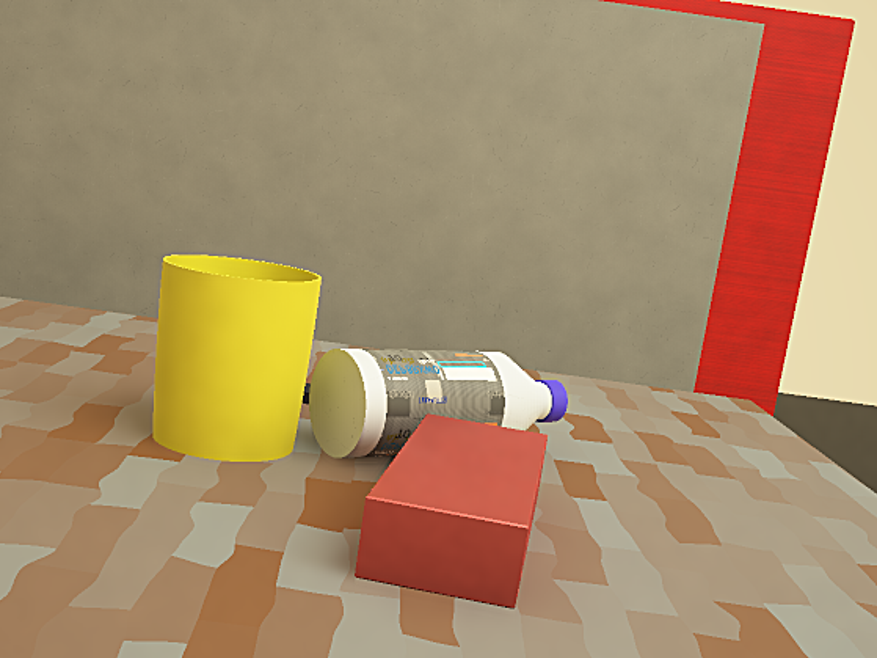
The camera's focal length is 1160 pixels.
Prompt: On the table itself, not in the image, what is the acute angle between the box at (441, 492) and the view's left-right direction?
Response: 82 deg.

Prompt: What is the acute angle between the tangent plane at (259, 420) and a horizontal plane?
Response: 87 deg.

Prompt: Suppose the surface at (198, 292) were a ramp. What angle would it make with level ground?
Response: 89 deg.

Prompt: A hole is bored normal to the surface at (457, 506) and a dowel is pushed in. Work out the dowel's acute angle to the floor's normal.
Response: 2 deg.

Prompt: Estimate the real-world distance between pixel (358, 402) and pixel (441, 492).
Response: 6 inches.

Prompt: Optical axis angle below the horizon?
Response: 9 deg.

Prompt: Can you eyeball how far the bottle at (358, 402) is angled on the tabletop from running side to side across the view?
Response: 36 deg.

